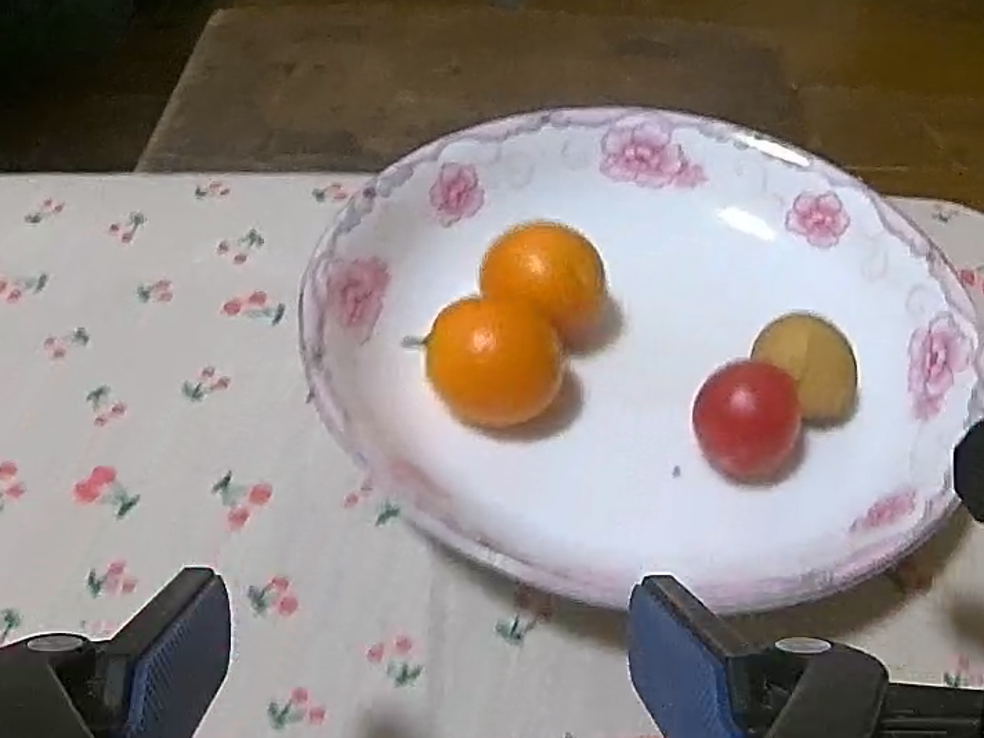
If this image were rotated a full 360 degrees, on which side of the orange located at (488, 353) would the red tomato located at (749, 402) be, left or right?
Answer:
right
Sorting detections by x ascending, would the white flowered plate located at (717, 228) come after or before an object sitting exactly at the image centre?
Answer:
after
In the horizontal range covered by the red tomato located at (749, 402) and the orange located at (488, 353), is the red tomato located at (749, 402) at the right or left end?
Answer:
right
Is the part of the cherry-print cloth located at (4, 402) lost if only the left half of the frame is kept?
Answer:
no
